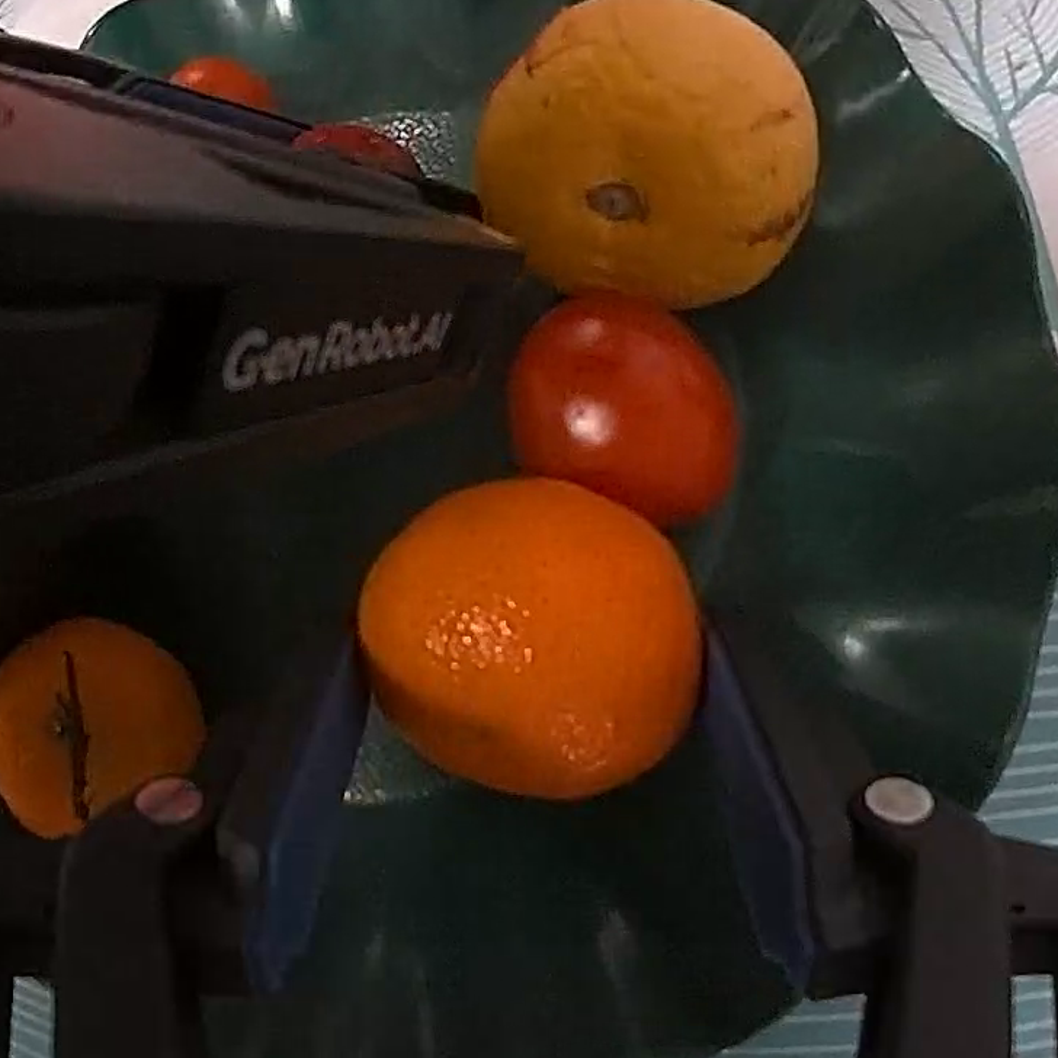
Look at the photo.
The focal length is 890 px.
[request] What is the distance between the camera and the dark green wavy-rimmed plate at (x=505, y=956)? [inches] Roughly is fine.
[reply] I'd say 4 in.
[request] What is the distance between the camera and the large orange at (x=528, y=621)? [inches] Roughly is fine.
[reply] I'd say 4 in.
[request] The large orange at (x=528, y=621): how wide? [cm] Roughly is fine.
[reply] Maybe 4 cm.
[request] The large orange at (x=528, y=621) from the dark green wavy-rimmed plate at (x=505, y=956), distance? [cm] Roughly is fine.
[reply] ~6 cm
